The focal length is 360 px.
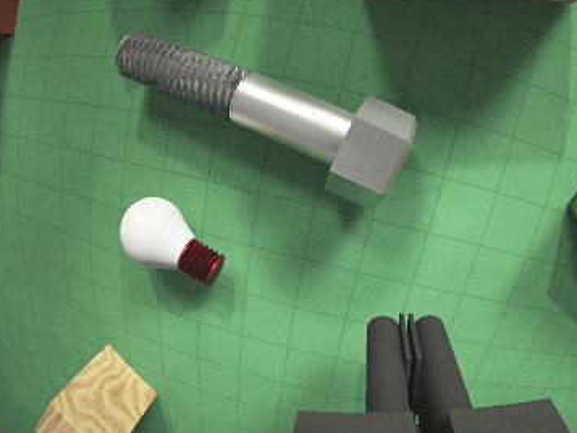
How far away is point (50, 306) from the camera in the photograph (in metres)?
0.160

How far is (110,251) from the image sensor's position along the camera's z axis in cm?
13.9

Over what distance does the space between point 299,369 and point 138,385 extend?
3.29 inches

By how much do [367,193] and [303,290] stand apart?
0.163ft

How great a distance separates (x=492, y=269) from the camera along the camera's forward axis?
0.105 metres

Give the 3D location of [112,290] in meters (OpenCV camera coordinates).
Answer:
(-0.080, 0.031, 0.144)

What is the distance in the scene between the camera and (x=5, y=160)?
5.74 inches

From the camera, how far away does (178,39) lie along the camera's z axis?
111mm

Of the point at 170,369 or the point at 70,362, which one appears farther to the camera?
the point at 70,362

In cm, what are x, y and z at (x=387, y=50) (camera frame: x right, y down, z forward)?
(2.8, -5.1, 9.7)

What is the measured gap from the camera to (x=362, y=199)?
9.3 centimetres

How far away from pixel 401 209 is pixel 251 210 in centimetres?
4.9

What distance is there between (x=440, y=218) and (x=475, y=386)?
7.5 centimetres

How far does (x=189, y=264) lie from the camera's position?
110 mm

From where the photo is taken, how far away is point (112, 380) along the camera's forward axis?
0.463 feet
